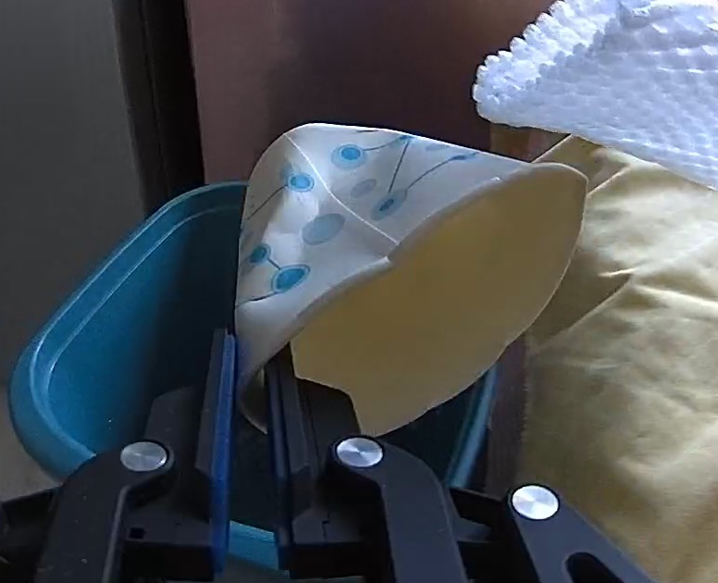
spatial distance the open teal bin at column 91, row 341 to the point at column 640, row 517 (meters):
0.243
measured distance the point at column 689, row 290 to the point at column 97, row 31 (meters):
0.554
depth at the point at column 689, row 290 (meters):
0.205
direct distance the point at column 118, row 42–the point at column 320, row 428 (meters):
0.545
